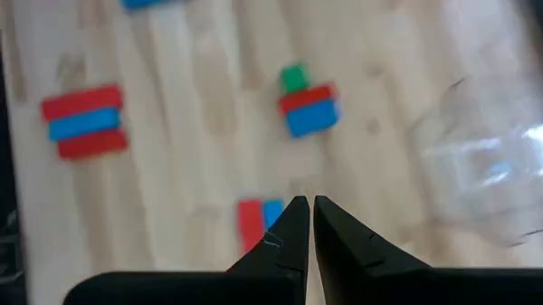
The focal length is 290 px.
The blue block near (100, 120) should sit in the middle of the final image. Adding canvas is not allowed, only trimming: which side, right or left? right
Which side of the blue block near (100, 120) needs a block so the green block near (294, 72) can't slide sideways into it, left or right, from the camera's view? right
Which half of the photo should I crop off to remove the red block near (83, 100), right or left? left
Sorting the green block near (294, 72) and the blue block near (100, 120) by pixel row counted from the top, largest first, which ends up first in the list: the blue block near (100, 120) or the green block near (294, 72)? the blue block
